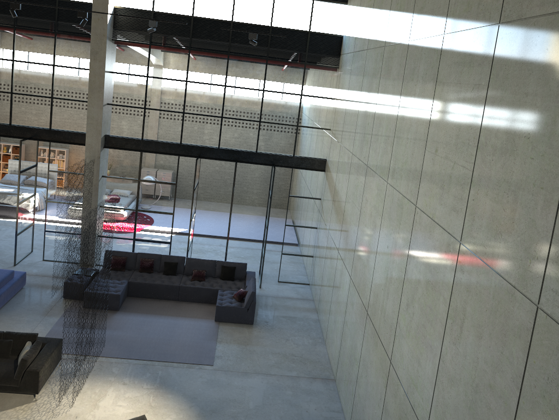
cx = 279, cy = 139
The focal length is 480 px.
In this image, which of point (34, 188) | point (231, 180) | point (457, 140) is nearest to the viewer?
point (457, 140)

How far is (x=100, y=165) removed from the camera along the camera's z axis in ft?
43.8

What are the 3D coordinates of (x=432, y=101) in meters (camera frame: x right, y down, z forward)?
(2.02, -0.51, 6.31)

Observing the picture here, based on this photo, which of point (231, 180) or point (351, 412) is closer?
point (351, 412)

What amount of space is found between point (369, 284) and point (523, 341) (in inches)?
177

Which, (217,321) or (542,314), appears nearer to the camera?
(542,314)

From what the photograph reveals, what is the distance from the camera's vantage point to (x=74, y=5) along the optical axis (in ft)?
42.4

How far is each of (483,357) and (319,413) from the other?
555 centimetres

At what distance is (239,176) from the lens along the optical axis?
71.7 ft

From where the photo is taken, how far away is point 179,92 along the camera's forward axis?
13.4 m

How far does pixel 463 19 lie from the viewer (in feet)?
18.5

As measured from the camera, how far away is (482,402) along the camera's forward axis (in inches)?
171

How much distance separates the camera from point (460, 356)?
190 inches

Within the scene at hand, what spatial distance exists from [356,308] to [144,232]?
7343 millimetres

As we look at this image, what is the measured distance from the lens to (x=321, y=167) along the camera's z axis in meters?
13.9

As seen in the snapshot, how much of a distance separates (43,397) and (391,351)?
6.16m

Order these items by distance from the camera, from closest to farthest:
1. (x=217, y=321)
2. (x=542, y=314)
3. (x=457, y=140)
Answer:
(x=542, y=314) → (x=457, y=140) → (x=217, y=321)

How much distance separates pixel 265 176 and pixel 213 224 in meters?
4.19

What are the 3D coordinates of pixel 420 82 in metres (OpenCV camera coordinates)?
(2.01, -0.82, 6.86)

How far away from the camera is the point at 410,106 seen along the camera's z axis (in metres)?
7.14

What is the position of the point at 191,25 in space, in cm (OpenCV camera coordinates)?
(-242, -313, 1313)

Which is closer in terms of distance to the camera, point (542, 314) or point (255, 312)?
point (542, 314)

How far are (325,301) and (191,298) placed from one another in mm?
3474
